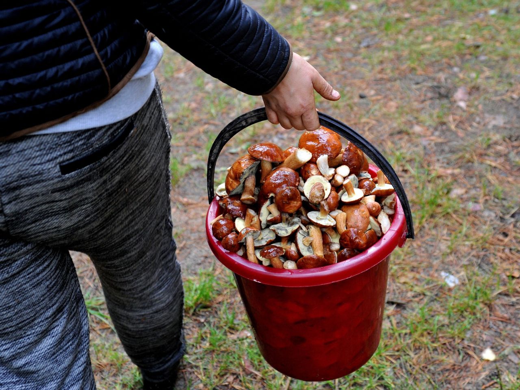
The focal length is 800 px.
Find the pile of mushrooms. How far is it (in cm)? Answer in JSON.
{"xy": [303, 203], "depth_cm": 119.7}
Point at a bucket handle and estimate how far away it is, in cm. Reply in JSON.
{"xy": [325, 122], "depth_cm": 112.8}
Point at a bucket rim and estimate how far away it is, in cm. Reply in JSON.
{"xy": [310, 274], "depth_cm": 110.6}
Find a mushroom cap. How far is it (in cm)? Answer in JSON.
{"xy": [321, 143], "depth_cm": 122.1}
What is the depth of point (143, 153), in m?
1.071
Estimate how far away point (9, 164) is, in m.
0.930
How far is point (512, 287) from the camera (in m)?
1.582
